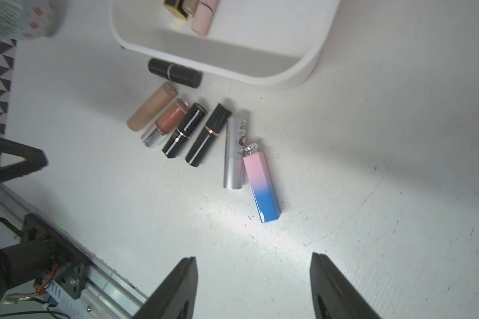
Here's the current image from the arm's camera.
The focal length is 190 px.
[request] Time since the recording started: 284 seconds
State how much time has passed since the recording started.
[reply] 284 seconds
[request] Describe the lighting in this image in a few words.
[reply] Dim, with soft shadows
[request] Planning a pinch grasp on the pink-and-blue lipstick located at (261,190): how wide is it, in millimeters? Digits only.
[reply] 24
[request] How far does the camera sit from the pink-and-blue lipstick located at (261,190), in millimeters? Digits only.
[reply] 209
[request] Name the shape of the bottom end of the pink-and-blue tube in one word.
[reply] Square
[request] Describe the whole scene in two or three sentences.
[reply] Several small cosmetic tubes lie close together on a pale surface, next to a white container that holds a few more items. Two dark gripper fingers reach in from the bottom edge. Some mechanical parts and wires are visible at the lower left.
